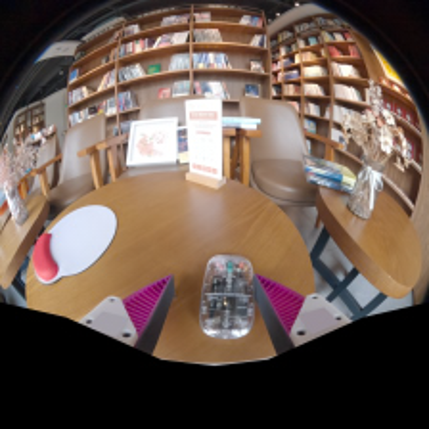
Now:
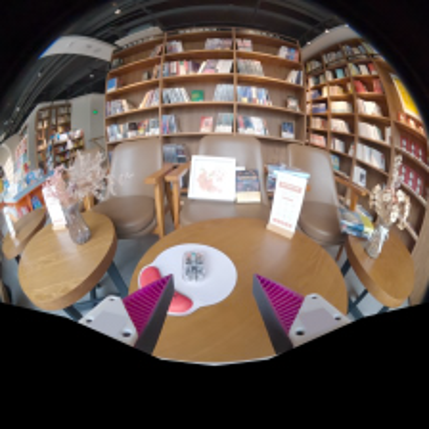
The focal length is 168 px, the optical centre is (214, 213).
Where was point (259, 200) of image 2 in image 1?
hidden
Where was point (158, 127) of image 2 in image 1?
[114, 106]
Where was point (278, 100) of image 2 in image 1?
[241, 65]
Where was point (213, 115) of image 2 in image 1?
[170, 86]
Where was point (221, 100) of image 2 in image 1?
[176, 69]
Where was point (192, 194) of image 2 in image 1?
[131, 161]
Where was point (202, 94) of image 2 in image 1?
[158, 68]
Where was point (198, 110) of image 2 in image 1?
[155, 83]
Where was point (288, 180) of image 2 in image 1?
[200, 108]
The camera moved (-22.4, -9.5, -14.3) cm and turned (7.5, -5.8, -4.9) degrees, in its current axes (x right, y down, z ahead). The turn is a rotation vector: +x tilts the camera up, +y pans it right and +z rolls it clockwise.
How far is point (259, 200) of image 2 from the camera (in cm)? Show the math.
In image 1: hidden, so can't triangulate
Estimated depth ≈ 105.6 cm
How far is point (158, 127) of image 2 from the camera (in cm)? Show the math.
In image 1: (114, 106)
Lens distortion: too large to triangulate
Estimated depth ≈ 183.4 cm
